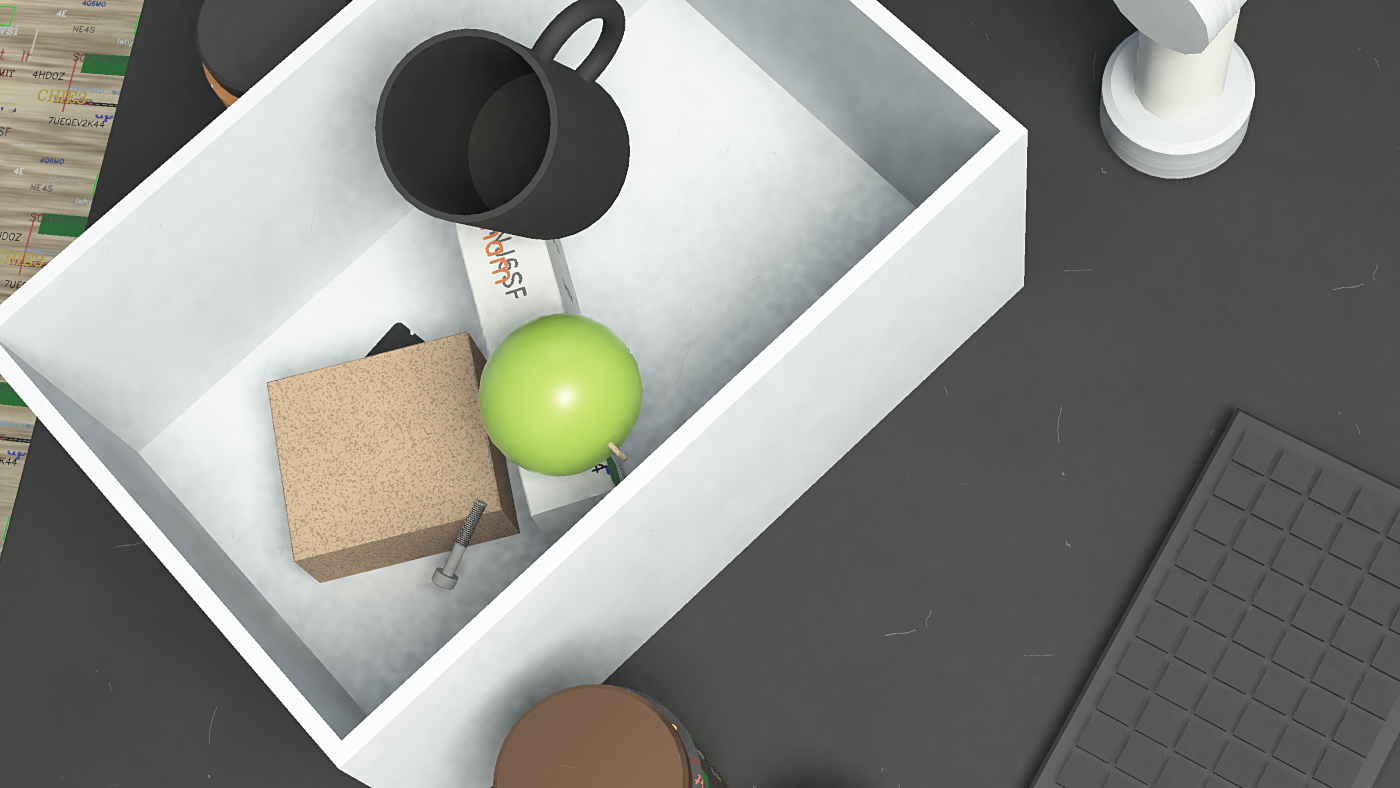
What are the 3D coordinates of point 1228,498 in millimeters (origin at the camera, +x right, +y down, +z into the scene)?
(242, 48, 974)

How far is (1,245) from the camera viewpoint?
6.296 ft

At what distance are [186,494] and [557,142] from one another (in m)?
0.31

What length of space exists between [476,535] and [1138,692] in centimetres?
31.7

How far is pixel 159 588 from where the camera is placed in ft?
3.44

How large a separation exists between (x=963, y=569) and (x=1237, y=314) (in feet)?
0.60

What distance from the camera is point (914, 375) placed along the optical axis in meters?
1.01

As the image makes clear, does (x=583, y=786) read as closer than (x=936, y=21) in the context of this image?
Yes

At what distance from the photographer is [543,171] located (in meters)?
0.87

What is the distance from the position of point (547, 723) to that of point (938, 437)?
26.8 cm

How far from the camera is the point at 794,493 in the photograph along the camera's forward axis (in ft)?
3.31

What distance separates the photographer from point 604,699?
850 millimetres

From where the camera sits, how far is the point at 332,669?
1019 mm

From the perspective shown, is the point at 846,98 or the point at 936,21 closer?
the point at 846,98

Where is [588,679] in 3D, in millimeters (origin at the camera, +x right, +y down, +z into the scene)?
(-52, 132, 983)

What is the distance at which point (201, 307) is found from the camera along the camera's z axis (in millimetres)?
1018

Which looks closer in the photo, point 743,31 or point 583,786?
point 583,786
